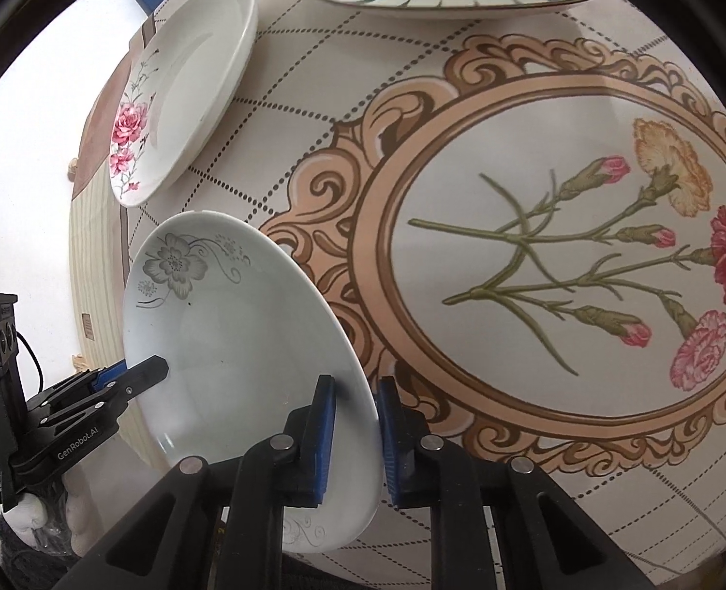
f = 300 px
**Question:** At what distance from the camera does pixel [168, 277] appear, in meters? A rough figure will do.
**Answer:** approximately 0.13 m

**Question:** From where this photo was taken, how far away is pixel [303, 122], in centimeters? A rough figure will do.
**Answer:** approximately 19 cm

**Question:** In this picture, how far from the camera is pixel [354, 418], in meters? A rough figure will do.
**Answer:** approximately 0.10 m

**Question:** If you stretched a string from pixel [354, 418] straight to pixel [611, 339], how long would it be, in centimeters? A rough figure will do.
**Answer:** approximately 16 cm

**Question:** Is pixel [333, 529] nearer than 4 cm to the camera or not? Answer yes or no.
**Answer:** no

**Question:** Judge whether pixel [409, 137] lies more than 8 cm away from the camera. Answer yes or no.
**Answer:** yes

